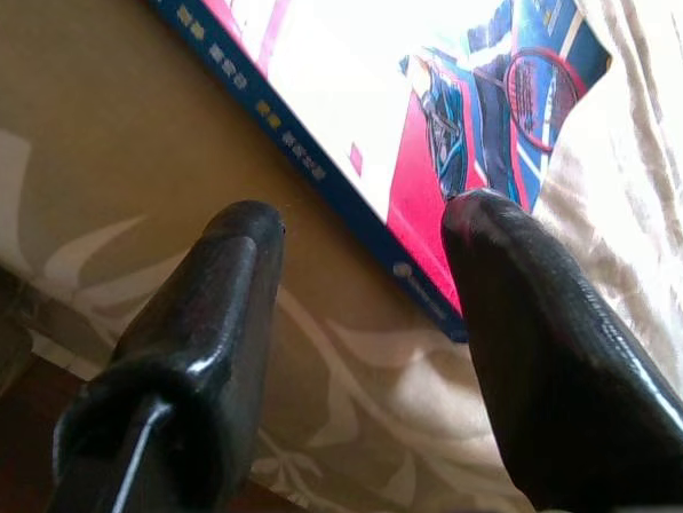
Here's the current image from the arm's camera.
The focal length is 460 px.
Question: Find the real distance, not the image one, between pixel (308,188) and pixel (501,46).
Answer: approximately 4.2 in

Question: Find the real distance, not the image one, between pixel (130,268) and pixel (466,179).
Answer: approximately 4.0 in

Question: Find the real distance, not the image one, between pixel (28,167) and pixel (196,142).
Answer: approximately 1.4 in

Question: What's the range from the camera to pixel (196,142)?
Answer: approximately 4.2 in

Question: Is pixel (466,179) further back in the scene than pixel (28,167)? (Y/N)
Answer: Y

Question: Does pixel (501,46) lie farther from the camera than pixel (130,268)? (Y/N)
Answer: Y

